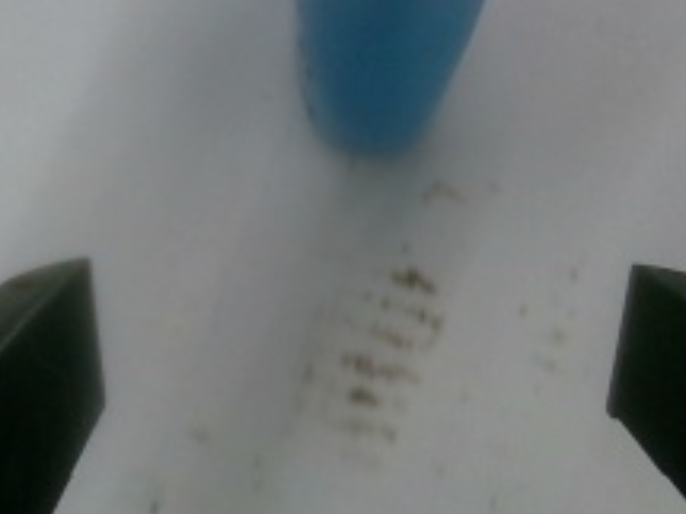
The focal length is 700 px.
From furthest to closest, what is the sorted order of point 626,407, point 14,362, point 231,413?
point 231,413, point 626,407, point 14,362

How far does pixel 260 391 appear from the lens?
248mm

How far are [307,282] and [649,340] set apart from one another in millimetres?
161

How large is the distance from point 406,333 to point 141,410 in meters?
0.100

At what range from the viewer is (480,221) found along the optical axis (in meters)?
0.252

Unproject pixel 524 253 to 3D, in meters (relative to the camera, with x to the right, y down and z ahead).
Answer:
(0.064, -0.001, 0.251)

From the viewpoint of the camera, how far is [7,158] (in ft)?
0.825

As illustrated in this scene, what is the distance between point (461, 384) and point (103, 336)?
0.429 feet

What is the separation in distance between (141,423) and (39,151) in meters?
0.108

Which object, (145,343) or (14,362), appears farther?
(145,343)

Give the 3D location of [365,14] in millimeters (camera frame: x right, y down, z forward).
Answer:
(4, -42, 123)

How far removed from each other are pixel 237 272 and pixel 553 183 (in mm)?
117

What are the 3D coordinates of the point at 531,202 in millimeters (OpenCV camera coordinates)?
(66, -19, 252)

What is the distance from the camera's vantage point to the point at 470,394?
249 millimetres

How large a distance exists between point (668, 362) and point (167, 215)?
192mm

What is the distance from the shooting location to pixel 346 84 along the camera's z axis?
0.560ft

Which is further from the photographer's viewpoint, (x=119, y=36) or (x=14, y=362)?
(x=119, y=36)

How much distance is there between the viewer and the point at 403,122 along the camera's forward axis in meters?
0.206

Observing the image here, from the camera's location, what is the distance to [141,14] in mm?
254

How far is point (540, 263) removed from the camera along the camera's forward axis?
25.1cm

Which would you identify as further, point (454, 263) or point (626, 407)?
point (454, 263)

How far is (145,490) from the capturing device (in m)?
0.246

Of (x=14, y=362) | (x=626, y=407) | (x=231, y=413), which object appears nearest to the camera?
(x=14, y=362)
